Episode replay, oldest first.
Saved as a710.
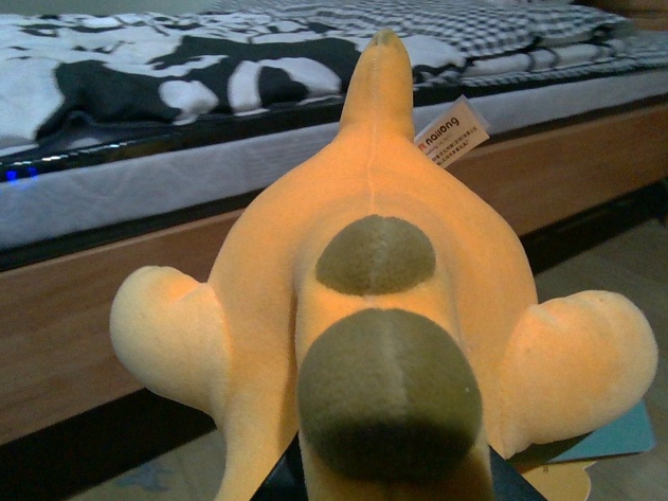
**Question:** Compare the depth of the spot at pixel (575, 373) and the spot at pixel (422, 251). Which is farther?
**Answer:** The spot at pixel (575, 373).

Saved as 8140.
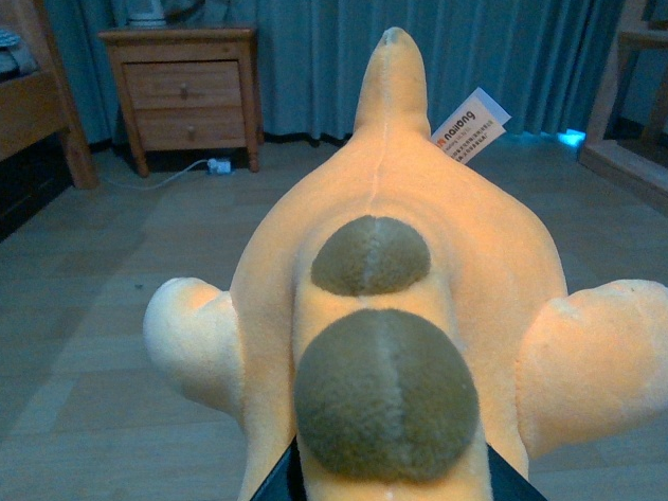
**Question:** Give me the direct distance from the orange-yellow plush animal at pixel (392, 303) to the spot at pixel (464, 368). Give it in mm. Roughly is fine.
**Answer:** 14 millimetres.

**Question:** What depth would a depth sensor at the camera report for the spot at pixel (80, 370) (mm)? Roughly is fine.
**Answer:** 815 millimetres.

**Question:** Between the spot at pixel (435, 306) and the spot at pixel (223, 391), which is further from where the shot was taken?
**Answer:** The spot at pixel (223, 391).

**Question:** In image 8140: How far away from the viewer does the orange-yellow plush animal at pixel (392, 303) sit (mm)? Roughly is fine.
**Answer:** 67 millimetres.

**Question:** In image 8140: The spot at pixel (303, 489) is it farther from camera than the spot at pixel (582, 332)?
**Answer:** Nope.

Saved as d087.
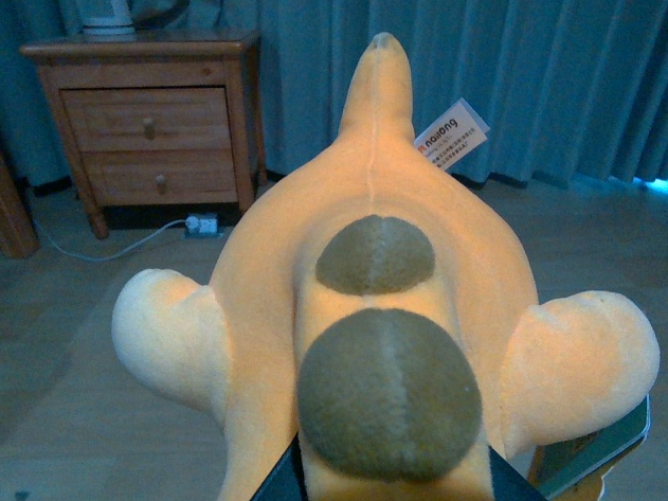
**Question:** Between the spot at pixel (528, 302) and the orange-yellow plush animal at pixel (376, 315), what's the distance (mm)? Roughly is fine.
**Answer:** 84 millimetres.

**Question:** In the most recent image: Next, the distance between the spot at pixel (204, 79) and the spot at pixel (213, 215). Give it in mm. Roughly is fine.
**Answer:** 388 millimetres.

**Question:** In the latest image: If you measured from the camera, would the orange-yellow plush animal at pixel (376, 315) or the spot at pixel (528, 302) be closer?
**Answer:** The orange-yellow plush animal at pixel (376, 315).

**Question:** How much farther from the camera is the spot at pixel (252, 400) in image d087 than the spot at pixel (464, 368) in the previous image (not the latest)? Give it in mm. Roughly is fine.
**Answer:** 50 millimetres.

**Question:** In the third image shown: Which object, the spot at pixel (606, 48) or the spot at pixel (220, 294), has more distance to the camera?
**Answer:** The spot at pixel (606, 48).

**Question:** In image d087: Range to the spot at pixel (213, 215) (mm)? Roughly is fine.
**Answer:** 1272 millimetres.

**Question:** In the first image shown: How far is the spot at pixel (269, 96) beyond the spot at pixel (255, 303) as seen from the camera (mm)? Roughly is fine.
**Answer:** 267 millimetres.

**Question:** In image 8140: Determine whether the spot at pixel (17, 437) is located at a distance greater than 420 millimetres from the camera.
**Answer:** Yep.

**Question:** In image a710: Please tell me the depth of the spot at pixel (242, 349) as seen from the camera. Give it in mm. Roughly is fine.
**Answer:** 118 millimetres.

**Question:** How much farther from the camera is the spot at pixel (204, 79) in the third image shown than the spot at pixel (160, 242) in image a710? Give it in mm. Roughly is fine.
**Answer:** 708 millimetres.

